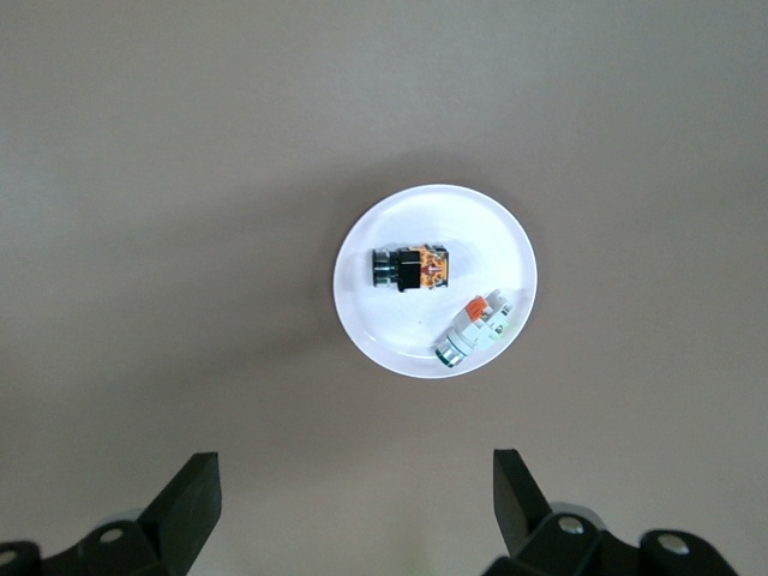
**Would the small white plate at (x=396, y=327) go between two walls 38 cm apart?**
yes

